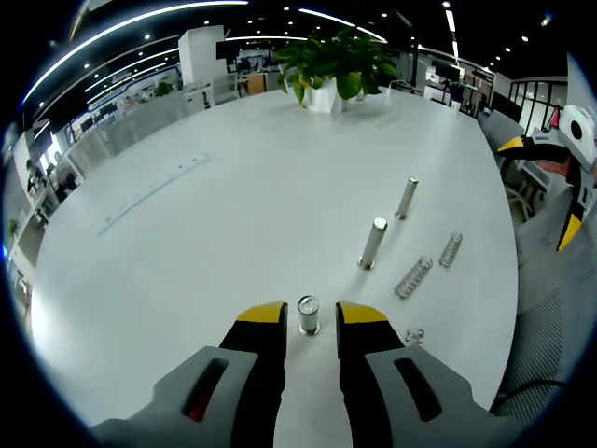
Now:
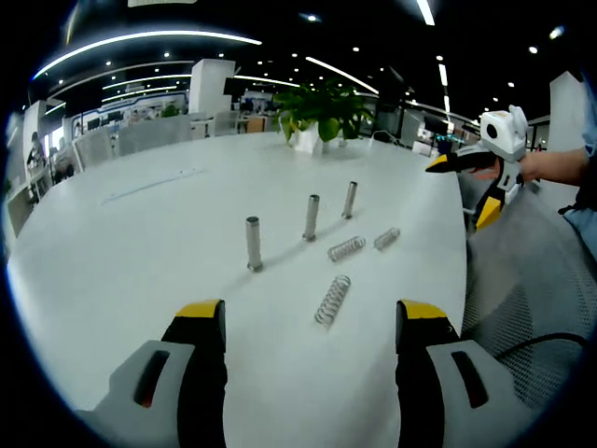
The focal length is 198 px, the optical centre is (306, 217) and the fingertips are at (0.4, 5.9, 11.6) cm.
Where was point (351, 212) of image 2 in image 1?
[406, 211]
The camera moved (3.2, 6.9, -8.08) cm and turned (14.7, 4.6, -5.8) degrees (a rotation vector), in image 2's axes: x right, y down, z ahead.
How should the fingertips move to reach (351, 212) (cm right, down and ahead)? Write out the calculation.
Match in image 1: (406, 211)
Lens distortion: small
With the camera's turn undone = (406, 211) rotated by (-14.7, -4.6, 5.8) degrees = (387, 271)
Disparity in y = 271 - 212 = 59 px
Pixels from centre = 271 - 217 = 54 px
Depth = (focal length * move down - pixels from centre * move ahead) / disparity = (198 * 6.9 - 54 * (-8.08)) / 59 = (1366.2 - (-436.32)) / 59 = 1802.52 / 59 = 30.6 cm
Right of the camera = (x - centre x) * depth / focal length = (351 - 306) * 30.6 / 198 = 7.0 cm
Down from the camera = (y - centre y) * depth / focal length = (212 - 217) * 30.6 / 198 = -0.8 cm
Offset = (right, down, depth) - fingertips = (7.0, -0.8, 30.6) - (0.4, 5.9, 11.6) = (6.6, -6.7, 19.0) cm
Would the fingertips close on that exact spot? no
